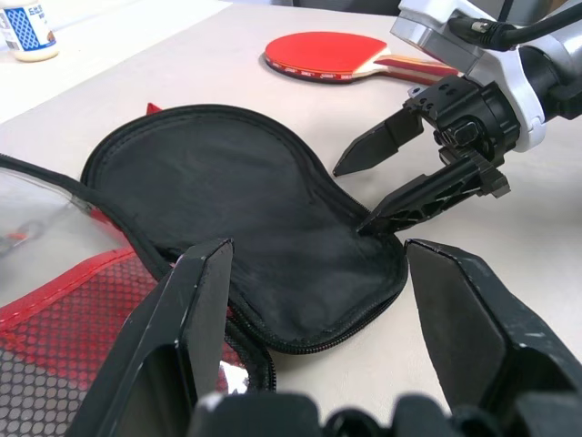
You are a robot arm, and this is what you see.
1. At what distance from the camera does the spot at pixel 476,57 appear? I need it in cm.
19.0
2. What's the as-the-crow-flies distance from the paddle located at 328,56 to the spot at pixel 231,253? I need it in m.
0.408
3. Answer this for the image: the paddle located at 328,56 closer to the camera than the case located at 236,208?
No
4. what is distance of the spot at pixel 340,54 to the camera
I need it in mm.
456
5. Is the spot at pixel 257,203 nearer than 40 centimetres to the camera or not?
Yes
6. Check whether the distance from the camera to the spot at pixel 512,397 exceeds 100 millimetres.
No
